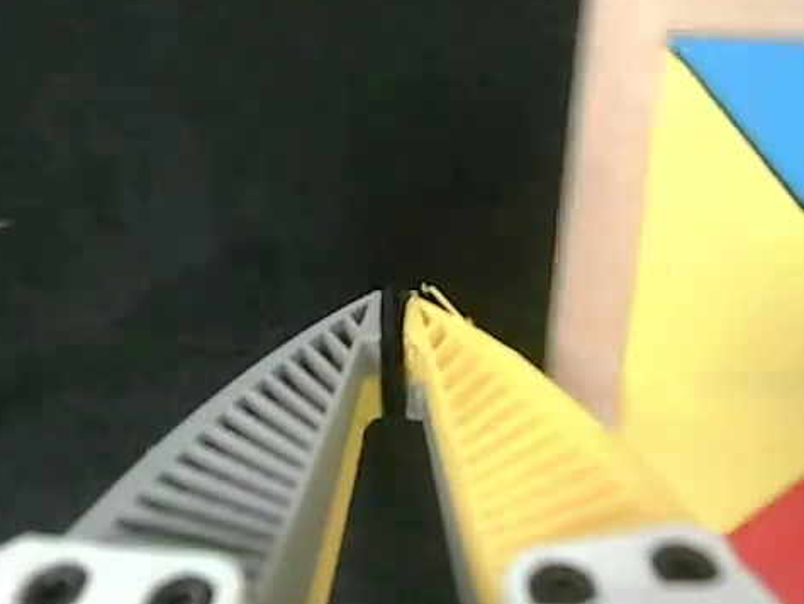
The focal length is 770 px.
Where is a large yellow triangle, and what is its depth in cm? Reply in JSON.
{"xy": [764, 357], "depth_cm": 12.6}
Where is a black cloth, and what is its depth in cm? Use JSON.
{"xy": [240, 51], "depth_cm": 11.5}
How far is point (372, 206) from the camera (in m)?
0.119
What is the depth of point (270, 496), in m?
0.086
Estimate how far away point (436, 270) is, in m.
0.122
